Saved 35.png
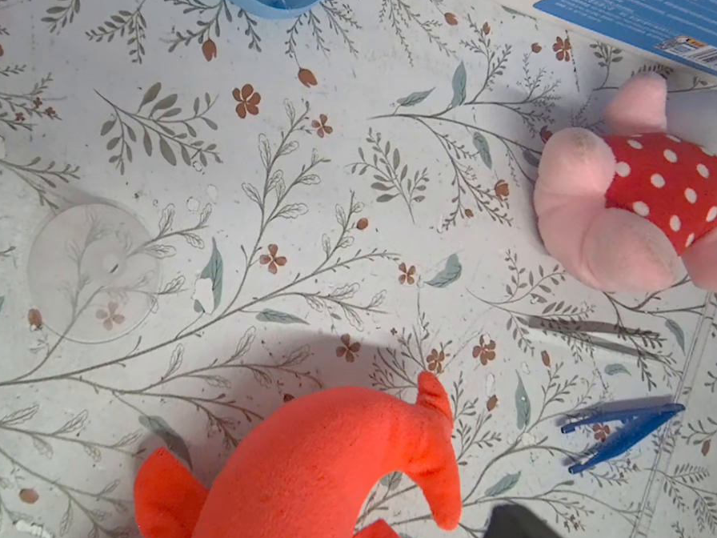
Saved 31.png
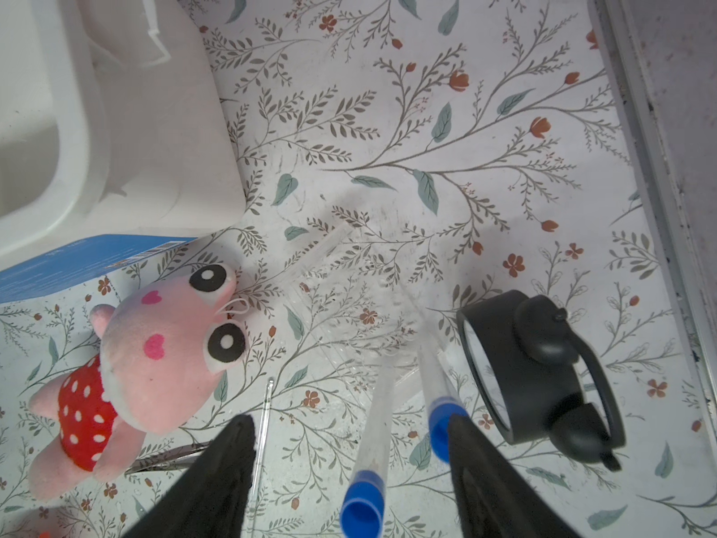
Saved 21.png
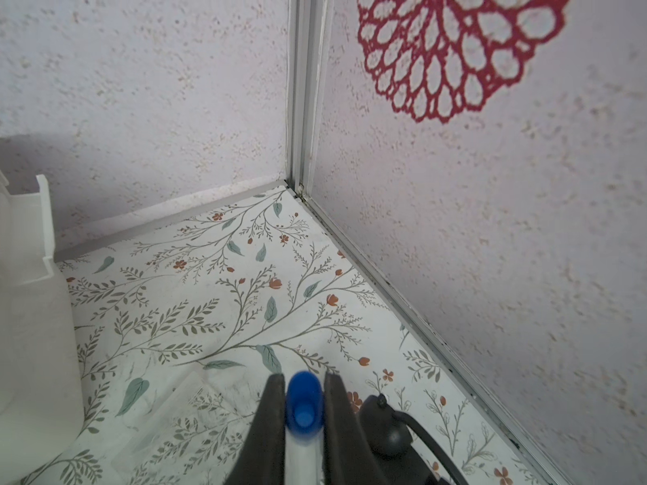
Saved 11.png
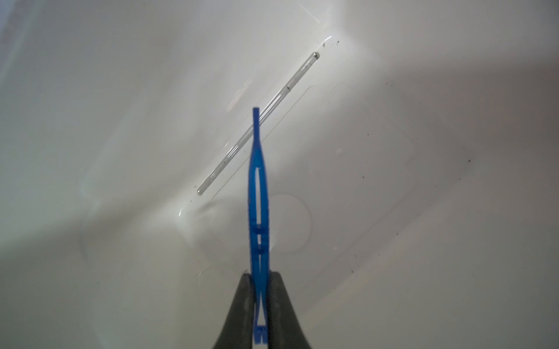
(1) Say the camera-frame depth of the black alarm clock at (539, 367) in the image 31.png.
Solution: The camera is 169 mm from the black alarm clock at (539, 367) in the image 31.png.
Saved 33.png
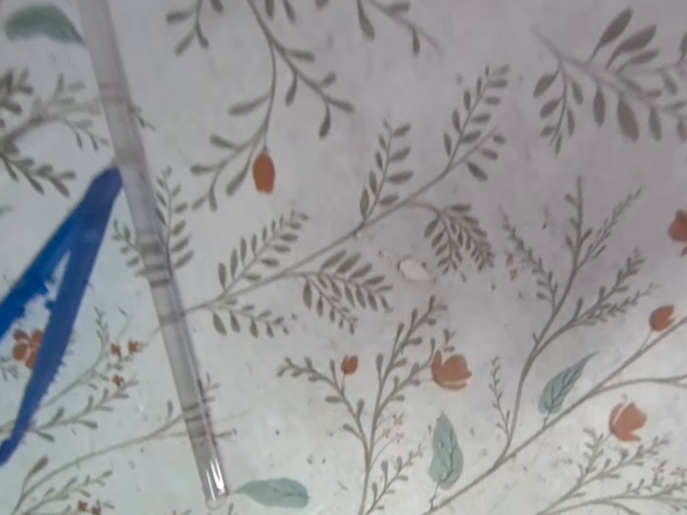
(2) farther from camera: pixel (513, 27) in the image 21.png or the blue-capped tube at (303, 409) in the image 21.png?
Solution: It's pixel (513, 27) in the image 21.png.
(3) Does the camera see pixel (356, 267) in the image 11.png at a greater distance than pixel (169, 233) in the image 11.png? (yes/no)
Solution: no
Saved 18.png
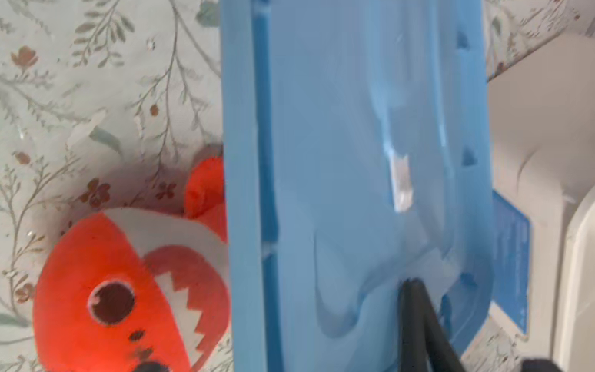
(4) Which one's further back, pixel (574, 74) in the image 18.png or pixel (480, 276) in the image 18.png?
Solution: Pixel (574, 74) in the image 18.png.
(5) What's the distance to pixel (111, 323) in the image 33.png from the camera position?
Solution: That's 196 mm.
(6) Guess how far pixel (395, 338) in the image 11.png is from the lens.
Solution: Estimated at 185 mm.
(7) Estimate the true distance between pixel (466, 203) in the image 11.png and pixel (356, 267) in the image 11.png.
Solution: Approximately 108 mm.
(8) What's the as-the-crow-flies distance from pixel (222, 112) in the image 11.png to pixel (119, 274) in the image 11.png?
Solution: It's about 160 mm.
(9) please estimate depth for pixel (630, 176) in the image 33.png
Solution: About 132 mm from the camera.
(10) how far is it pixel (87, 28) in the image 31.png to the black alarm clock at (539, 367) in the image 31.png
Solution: I'd say 263 mm.
